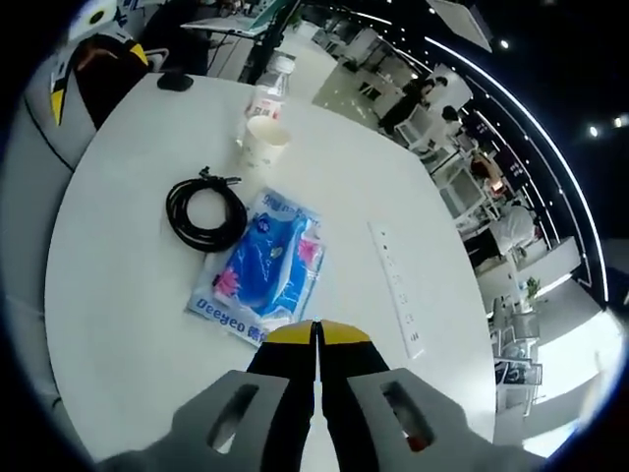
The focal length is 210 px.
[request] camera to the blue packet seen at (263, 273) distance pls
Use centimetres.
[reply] It's 21.8 cm away.
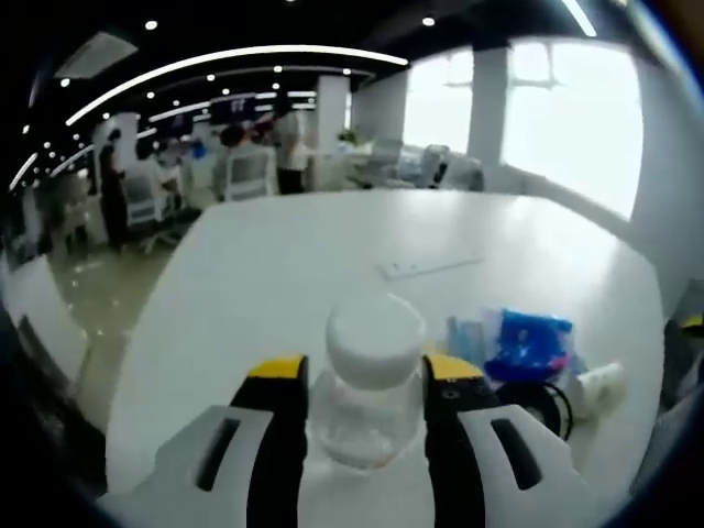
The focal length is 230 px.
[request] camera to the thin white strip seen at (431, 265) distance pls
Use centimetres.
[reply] It's 44.4 cm away.
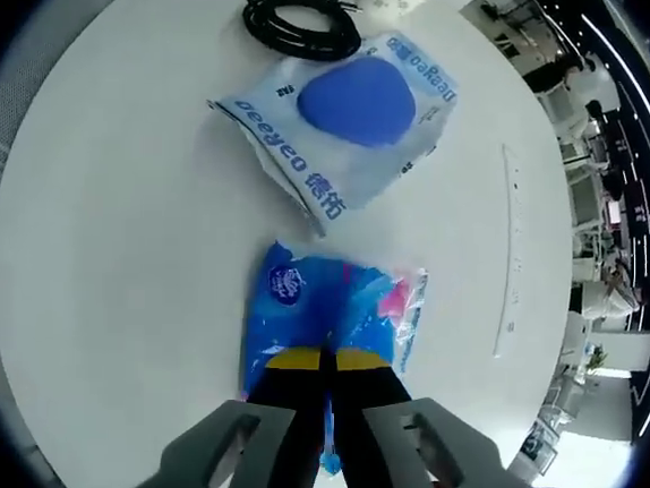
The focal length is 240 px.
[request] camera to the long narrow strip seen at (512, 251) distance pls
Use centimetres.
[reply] It's 24.1 cm away.
